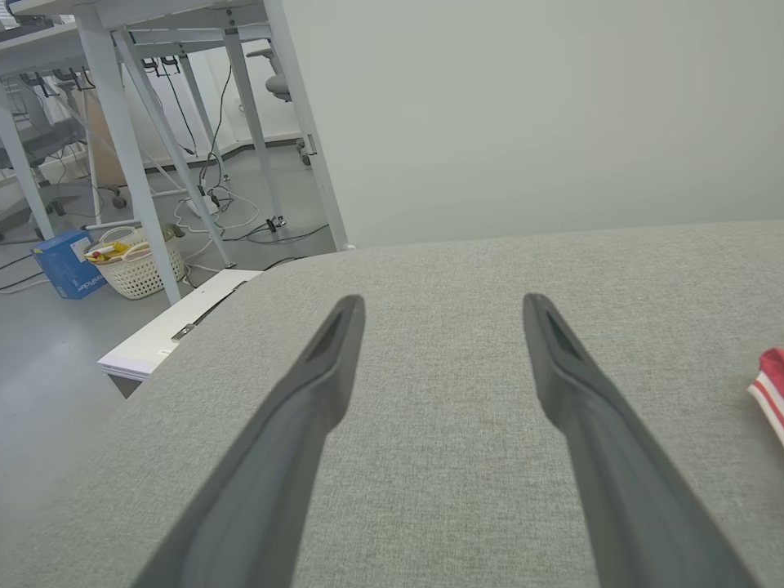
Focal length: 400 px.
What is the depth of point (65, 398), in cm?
101.4
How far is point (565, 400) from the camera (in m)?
0.078
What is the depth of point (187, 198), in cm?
222.6
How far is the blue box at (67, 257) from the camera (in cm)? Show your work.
True size: about 23.0 cm
Edges: (56, 236), (86, 294)
Size in the image = sqrt((86 - 56)^2 + (294 - 236)^2) = 65 px
Distance = focal length * true size / size in the image = 400 * 23.0 / 65 = 141.5 cm
